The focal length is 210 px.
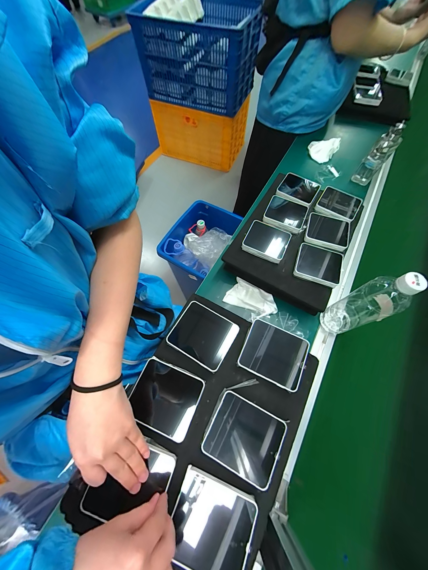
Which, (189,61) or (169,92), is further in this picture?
(169,92)

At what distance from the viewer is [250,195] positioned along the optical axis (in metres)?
1.367

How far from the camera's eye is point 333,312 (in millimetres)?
506

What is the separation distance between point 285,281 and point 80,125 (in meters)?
0.420

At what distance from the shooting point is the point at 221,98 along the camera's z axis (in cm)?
144.2

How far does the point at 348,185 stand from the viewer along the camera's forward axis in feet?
2.354

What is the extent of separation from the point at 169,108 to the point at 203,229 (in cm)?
133.4

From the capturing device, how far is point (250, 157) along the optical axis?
3.672ft

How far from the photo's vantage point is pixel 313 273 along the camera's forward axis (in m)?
0.458

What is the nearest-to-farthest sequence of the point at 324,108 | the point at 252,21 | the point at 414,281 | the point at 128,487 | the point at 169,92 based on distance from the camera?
the point at 128,487 → the point at 414,281 → the point at 324,108 → the point at 252,21 → the point at 169,92

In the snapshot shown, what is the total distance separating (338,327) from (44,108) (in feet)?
1.840

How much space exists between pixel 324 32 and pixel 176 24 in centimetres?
116.6

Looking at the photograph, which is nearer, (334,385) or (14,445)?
(14,445)

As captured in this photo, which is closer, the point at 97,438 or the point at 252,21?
the point at 97,438

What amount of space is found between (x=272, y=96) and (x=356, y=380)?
954 millimetres

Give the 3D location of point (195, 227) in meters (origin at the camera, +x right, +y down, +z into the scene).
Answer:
(-0.080, -0.255, 0.924)

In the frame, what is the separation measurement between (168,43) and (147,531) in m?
2.089

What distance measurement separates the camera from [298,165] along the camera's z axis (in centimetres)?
77.7

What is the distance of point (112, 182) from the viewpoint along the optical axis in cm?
20.8

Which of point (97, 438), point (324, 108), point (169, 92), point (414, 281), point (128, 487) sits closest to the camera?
point (97, 438)

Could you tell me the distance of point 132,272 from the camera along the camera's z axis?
0.915ft

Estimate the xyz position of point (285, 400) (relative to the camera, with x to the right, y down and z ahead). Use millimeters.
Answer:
(110, 177, 322)

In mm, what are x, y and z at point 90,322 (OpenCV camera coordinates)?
(-141, 43, 240)
